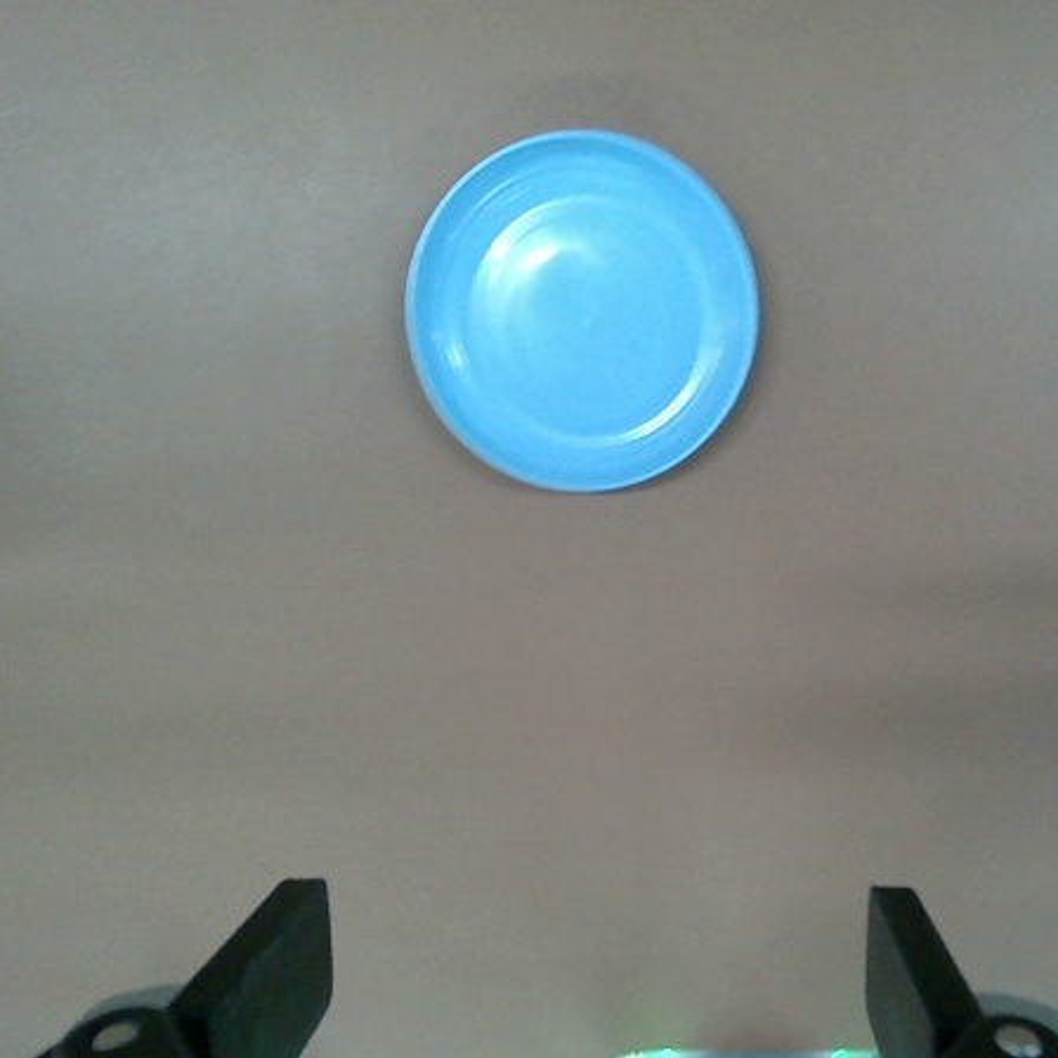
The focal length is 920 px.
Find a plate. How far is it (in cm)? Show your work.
Location: (579, 294)
Edges: (582, 131), (582, 490)
Apparent size = 490 − 131 = 359 px
Actual size ≈ 20.1 cm
Depth = focal length × actual size ÷ apparent size = 920 × 20.1 ÷ 359 = 51.5 cm
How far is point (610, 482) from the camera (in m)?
0.550
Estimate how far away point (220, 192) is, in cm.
53.3
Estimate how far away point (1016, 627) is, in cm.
58.6
